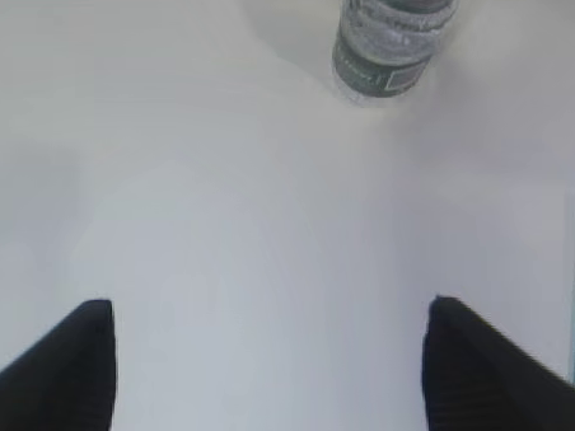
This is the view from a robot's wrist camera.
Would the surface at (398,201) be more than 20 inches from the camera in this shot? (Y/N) N.
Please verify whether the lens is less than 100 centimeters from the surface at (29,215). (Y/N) Y.
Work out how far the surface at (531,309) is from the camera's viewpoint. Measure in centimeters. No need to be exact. 41 centimeters.
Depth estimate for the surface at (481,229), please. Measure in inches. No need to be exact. 17 inches.
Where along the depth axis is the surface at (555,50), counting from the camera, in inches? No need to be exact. 17 inches.
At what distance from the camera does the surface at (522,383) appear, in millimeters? 90 millimeters.
